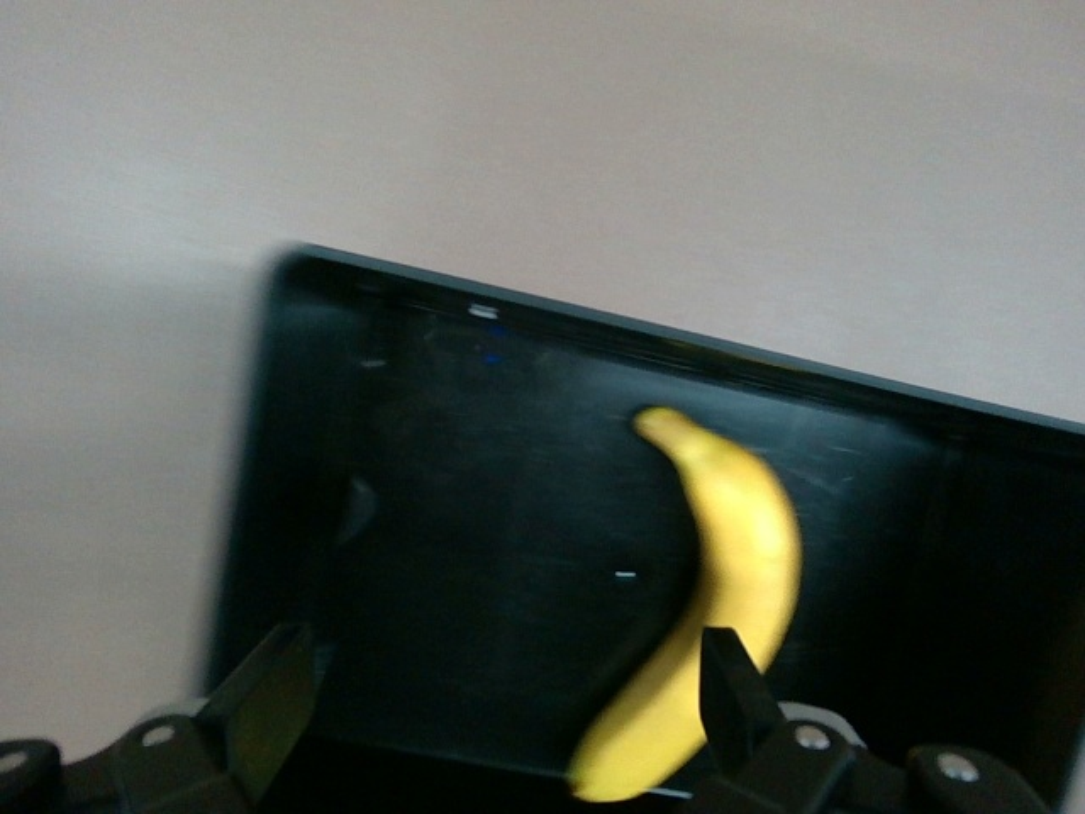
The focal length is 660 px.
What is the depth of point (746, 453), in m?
0.299
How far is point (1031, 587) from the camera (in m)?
0.279
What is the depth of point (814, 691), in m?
0.336
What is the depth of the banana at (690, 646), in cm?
30.5
